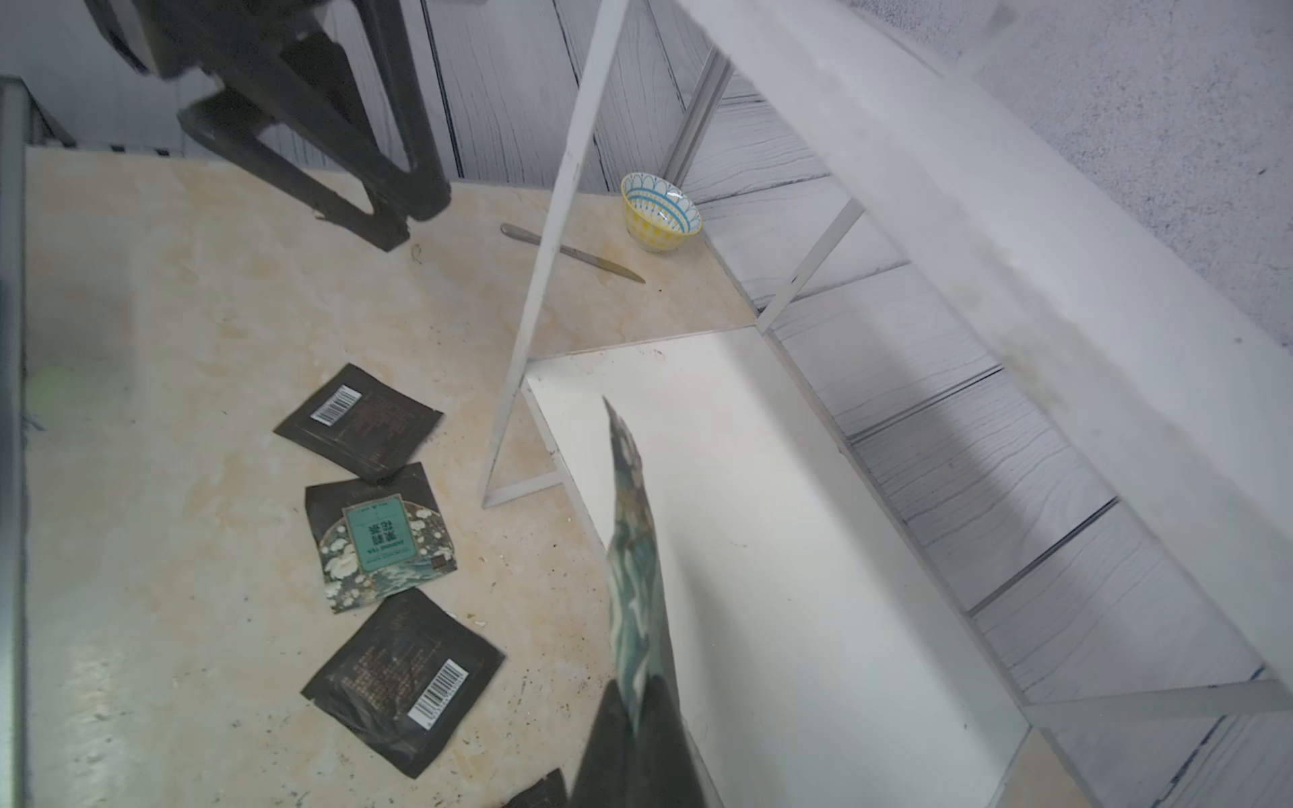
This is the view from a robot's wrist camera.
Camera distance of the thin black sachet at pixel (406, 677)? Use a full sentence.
In this image, the depth of the thin black sachet at pixel (406, 677) is roughly 28.5cm.
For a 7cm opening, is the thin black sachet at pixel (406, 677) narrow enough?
no
